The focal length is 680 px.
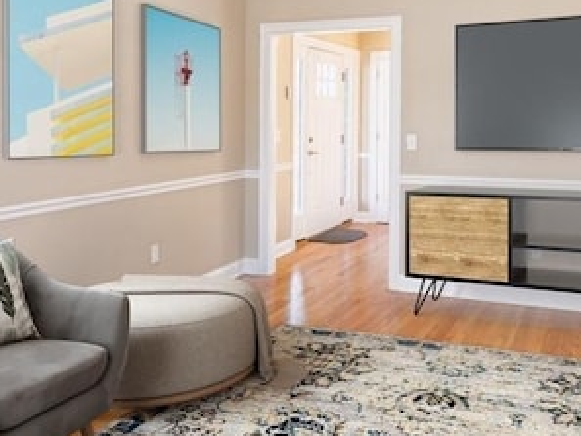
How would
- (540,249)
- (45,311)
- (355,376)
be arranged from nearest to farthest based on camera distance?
1. (45,311)
2. (355,376)
3. (540,249)

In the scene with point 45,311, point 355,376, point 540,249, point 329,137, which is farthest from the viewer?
point 329,137

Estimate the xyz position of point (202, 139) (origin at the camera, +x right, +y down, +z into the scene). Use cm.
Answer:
(-62, -57, 497)

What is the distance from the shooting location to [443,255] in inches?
169

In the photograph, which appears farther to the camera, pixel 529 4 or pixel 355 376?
pixel 529 4

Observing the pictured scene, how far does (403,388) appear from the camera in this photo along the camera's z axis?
3114 millimetres

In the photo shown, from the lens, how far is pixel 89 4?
3.88 m

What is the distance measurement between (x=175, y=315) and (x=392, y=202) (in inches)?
97.4

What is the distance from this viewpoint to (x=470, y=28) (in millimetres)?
4544

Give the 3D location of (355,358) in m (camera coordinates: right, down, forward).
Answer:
(0.34, 0.73, 3.52)

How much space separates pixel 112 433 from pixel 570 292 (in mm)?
2663

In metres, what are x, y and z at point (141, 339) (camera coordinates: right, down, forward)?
(-0.59, 0.49, 2.86)

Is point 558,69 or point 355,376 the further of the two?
point 558,69

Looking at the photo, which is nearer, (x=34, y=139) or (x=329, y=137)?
(x=34, y=139)

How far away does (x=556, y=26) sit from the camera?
4254mm

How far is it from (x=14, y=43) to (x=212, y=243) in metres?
2.19

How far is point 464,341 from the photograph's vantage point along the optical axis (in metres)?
3.81

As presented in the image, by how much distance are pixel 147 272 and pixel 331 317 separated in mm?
1231

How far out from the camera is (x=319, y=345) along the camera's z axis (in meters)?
3.75

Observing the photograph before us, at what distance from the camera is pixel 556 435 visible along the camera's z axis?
2.58 m

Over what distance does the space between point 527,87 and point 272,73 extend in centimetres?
203

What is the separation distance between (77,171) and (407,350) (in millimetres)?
2076

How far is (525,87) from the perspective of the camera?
4.38m
